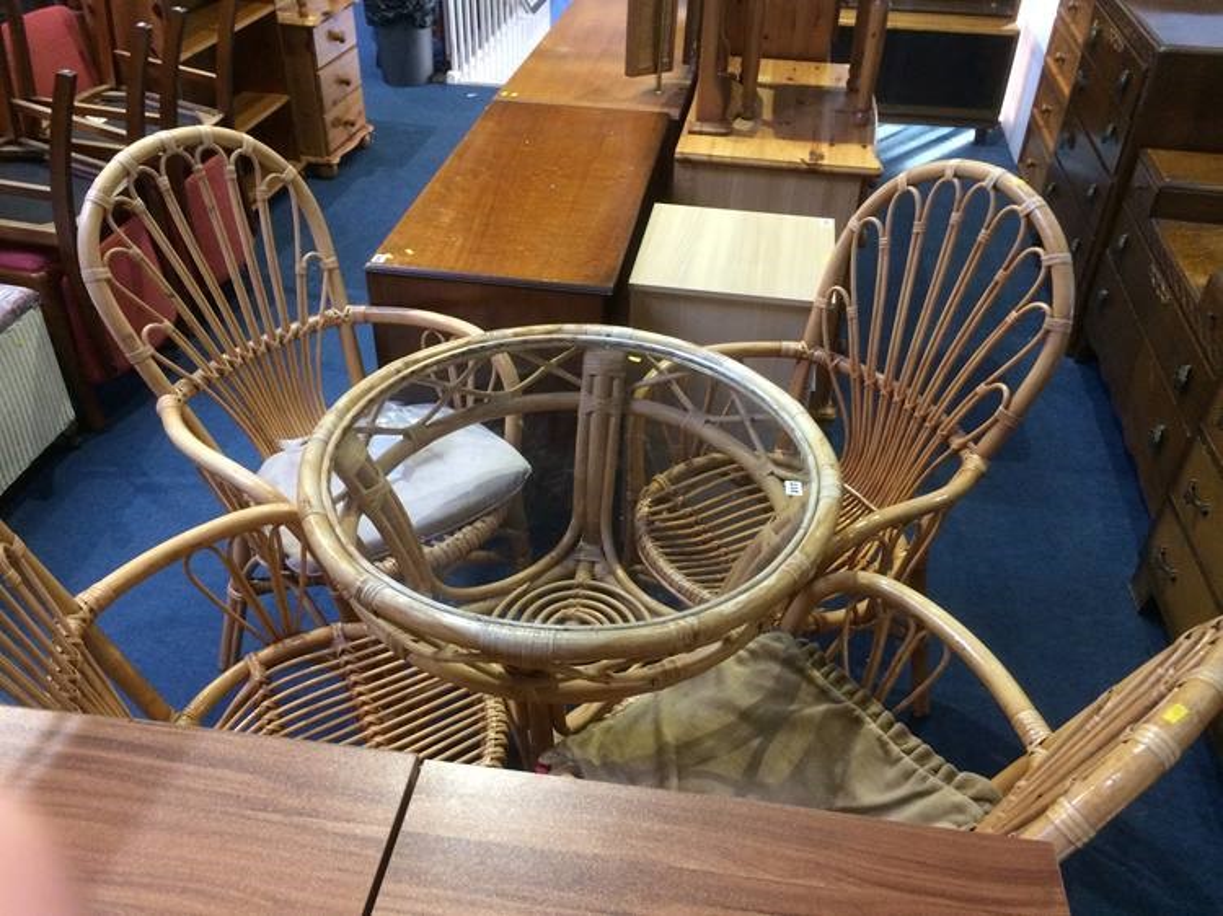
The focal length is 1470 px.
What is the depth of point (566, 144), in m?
2.950
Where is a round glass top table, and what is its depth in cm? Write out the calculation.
Location: (568, 510)
Endpoints: (304, 520), (837, 506)
Span in pixels = √((837 − 304)² + (520 − 506)²) = 533 px
Physical span ≈ 73.4 cm
Distance from the camera = focal length × physical span ÷ span in pixels = 1470 × 73.4 ÷ 533 = 202.4 cm
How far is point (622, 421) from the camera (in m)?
2.099
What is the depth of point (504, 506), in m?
2.180
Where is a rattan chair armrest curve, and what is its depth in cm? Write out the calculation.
Location: (951, 639)
Endpoints: (843, 571), (1049, 727)
Span in pixels = √((1049 − 843)² + (727 − 571)²) = 258 px
Physical span ≈ 31.2 cm
Distance from the camera = focal length × physical span ÷ span in pixels = 1470 × 31.2 ÷ 258 = 177.8 cm
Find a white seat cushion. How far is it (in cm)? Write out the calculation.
Location: (424, 476)
Endpoints: (258, 473), (529, 473)
Span in pixels = 529 − 258 = 271 px
Physical span ≈ 40.2 cm
Distance from the camera = focal length × physical span ÷ span in pixels = 1470 × 40.2 ÷ 271 = 218.1 cm
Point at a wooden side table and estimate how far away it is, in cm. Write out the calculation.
Location: (525, 219)
Endpoints: (375, 336), (666, 127)
Span in pixels = √((666 − 375)² + (336 − 127)²) = 358 px
Physical span ≈ 63.3 cm
Distance from the camera = focal length × physical span ÷ span in pixels = 1470 × 63.3 ÷ 358 = 259.9 cm
